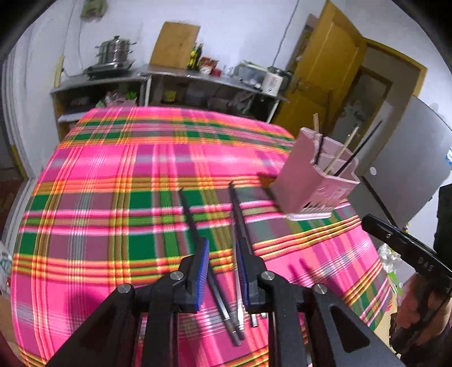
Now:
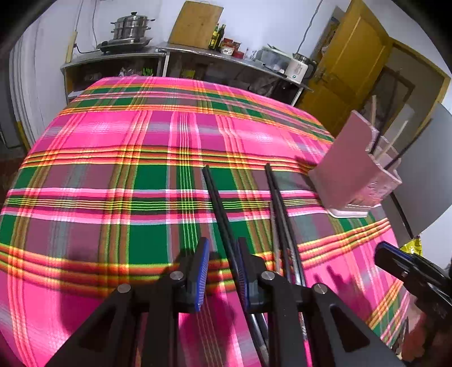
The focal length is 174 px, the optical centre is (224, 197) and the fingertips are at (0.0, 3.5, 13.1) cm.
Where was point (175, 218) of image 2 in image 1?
[160, 229]
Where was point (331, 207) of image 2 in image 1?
[289, 212]
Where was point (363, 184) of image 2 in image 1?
[312, 190]
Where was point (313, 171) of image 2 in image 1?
[273, 183]
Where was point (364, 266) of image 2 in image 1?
[325, 260]
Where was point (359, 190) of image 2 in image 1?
[309, 196]
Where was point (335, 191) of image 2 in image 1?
[290, 198]
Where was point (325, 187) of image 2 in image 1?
[283, 195]
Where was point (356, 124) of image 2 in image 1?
[302, 140]
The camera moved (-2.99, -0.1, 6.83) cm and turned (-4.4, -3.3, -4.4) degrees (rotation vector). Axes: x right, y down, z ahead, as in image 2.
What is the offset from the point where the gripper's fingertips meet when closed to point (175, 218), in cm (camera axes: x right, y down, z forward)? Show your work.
Same point in image 1: (160, 229)
Lens distortion: small
Without the rotation = (160, 229) rotated by (4.4, 3.3, 4.4) degrees = (170, 210)
Disparity in y = 210 - 218 = -8 px, too small to triangulate
Depth: about 15.8 cm
Right of the camera = (x - centre x) * depth / focal length = (175 - 224) * 15.8 / 174 = -4.4 cm
Down from the camera = (y - centre y) * depth / focal length = (218 - 197) * 15.8 / 174 = 1.9 cm
Offset = (right, down, depth) - fingertips = (-4.4, 1.9, 15.8) - (0.0, 3.5, 13.1) = (-4.4, -1.6, 2.7) cm
Would the fingertips close on that exact spot? no
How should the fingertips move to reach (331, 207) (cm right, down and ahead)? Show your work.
Same point in image 1: (289, 212)
Lens distortion: too large to triangulate
Depth: about 23.1 cm
Right of the camera: about 16.5 cm
Down from the camera: about 1.6 cm
Offset = (right, down, depth) - fingertips = (16.5, 1.6, 23.1) - (0.0, 3.5, 13.1) = (16.5, -1.9, 10.0) cm
Would the fingertips close on that exact spot? no
